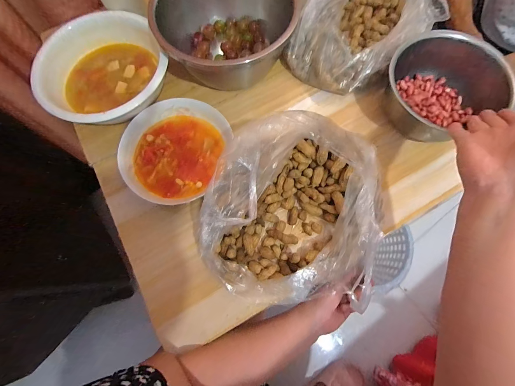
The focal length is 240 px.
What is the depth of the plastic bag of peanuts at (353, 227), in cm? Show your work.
Endpoints: (285, 111), (285, 303)
Real size ≈ 27.2 cm
Apparent size = 303 - 111 = 192 px
Distance = focal length * real size / apparent size = 240 * 27.2 / 192 = 34.0 cm
